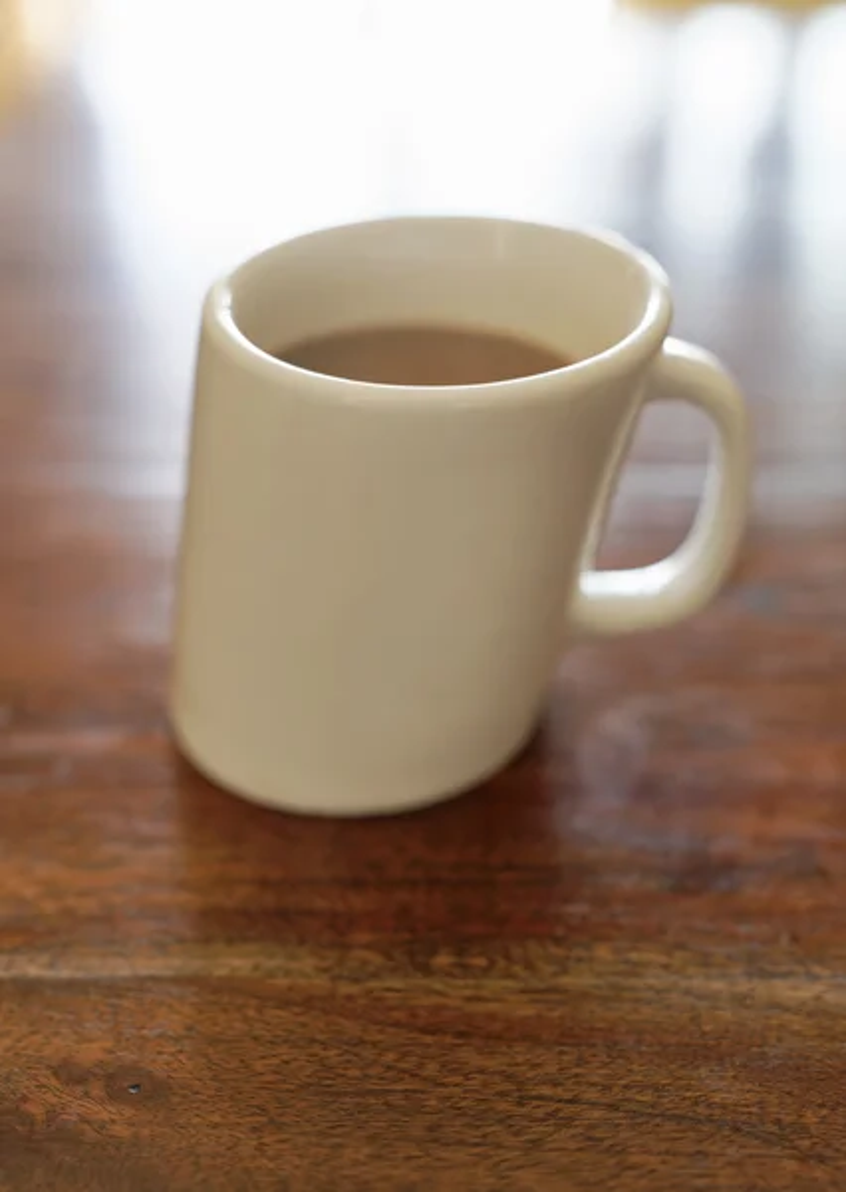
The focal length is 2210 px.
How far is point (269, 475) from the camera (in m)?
0.380
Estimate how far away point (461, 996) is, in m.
0.383
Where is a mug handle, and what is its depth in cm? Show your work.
Position in the image: (711, 519)
Edges: (636, 630), (723, 368)
Span in pixels = √((723 - 636)² + (630 - 368)²) = 276 px
Real span ≈ 5.3 cm
Distance = focal length · real span / span in pixels = 2210 · 5.3 / 276 = 42.4 cm
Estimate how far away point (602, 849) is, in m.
0.411
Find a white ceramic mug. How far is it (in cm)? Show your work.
Position in the image: (423, 511)
Edges: (233, 785), (602, 237)
Span in pixels = √((602 - 233)² + (785 - 237)²) = 661 px
Real span ≈ 11.9 cm
Distance = focal length · real span / span in pixels = 2210 · 11.9 / 661 = 39.8 cm
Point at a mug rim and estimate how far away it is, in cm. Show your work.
Position in the image: (429, 394)
Edges: (203, 326), (672, 314)
Span in pixels = √((672 - 203)² + (326 - 314)²) = 469 px
Real span ≈ 8.1 cm
Distance = focal length · real span / span in pixels = 2210 · 8.1 / 469 = 38.2 cm
